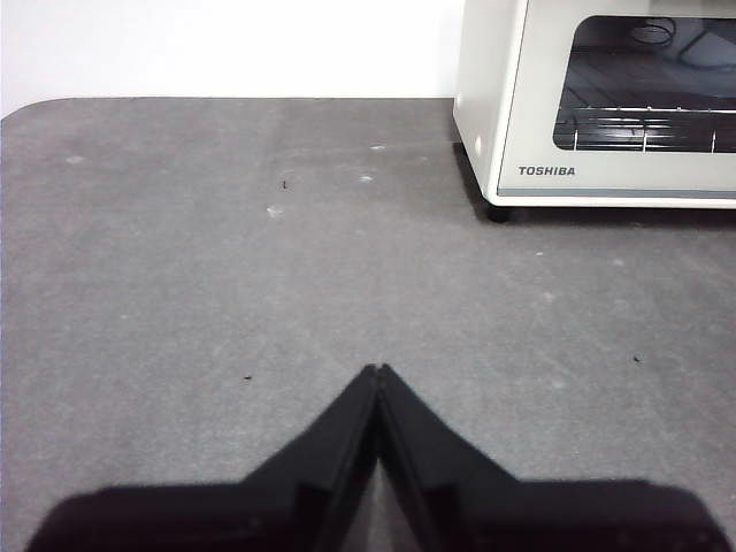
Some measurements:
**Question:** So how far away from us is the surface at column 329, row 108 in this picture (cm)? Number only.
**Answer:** 65.5

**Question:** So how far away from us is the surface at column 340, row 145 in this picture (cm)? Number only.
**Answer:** 55.6

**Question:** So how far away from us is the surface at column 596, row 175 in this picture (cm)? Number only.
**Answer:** 38.3

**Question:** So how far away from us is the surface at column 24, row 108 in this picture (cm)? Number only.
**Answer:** 63.6

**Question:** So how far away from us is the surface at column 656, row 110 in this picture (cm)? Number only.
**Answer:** 36.0

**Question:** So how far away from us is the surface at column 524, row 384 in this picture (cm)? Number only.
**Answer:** 27.8

